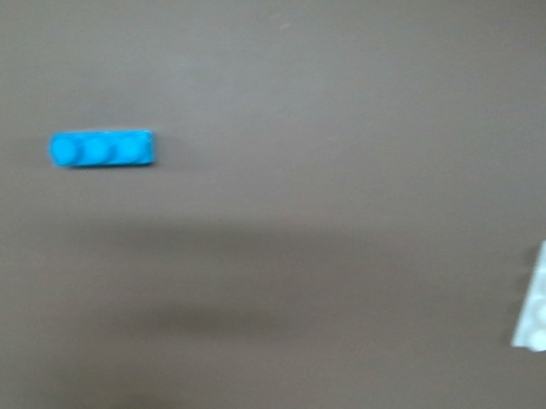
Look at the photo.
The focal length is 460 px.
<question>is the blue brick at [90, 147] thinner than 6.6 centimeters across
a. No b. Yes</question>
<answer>b</answer>
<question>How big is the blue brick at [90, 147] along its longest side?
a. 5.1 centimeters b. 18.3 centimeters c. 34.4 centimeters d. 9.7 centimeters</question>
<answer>d</answer>
